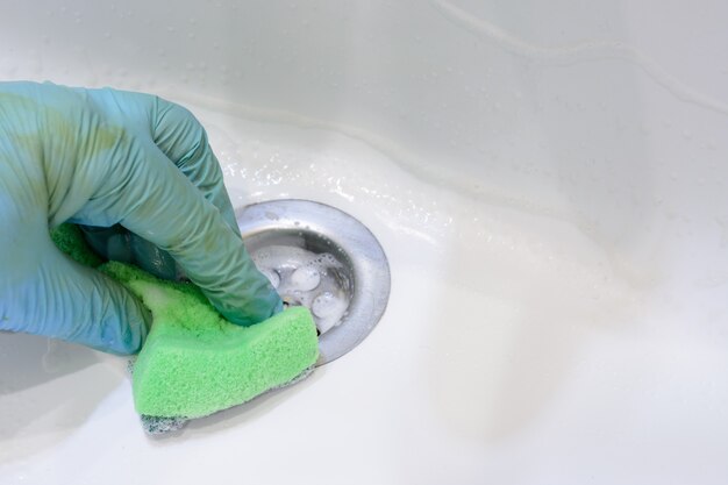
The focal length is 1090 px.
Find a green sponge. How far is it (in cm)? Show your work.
Pixel: (204, 346)
Endpoints: (52, 236), (290, 380)
Size in the image = sqrt((290 - 52)**2 + (380 - 236)**2) = 278 px
Actual size ~ 8.9 cm
Depth = focal length * actual size / size in the image = 1090 * 8.9 / 278 = 34.9 cm
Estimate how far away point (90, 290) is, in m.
0.33
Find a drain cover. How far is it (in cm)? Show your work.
Pixel: (320, 266)
Endpoints: (263, 202), (373, 327)
Size in the image = sqrt((373 - 263)**2 + (327 - 202)**2) = 167 px
Actual size ~ 6.1 cm
Depth = focal length * actual size / size in the image = 1090 * 6.1 / 167 = 39.8 cm
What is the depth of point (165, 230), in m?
0.33
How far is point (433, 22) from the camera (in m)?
0.37
